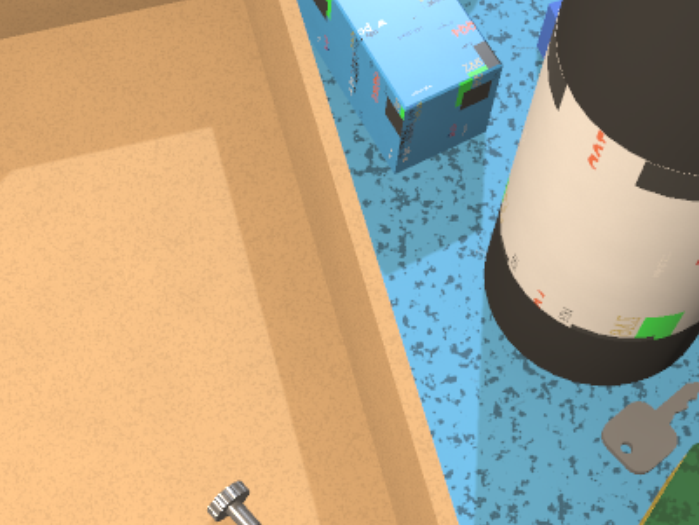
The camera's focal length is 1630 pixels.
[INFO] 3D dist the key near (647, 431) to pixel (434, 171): 5 inches
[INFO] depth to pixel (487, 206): 23 inches
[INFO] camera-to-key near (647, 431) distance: 21 inches
